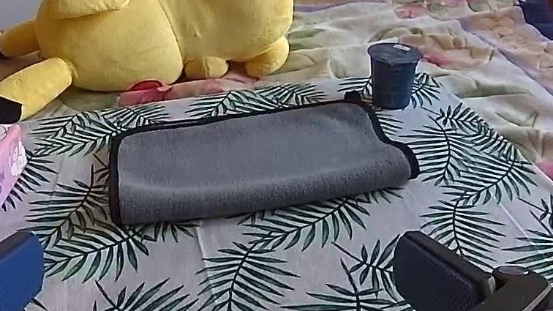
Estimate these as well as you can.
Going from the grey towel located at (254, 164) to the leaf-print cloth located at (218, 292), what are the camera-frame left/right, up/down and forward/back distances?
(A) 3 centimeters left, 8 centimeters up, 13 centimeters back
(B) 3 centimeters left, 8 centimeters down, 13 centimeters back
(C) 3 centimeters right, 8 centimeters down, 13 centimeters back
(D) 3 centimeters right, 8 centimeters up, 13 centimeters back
B
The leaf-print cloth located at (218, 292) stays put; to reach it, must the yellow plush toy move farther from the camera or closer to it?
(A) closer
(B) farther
A
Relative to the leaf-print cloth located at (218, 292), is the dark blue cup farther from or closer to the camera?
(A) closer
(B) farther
B
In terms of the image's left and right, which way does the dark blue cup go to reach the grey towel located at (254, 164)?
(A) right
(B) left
B
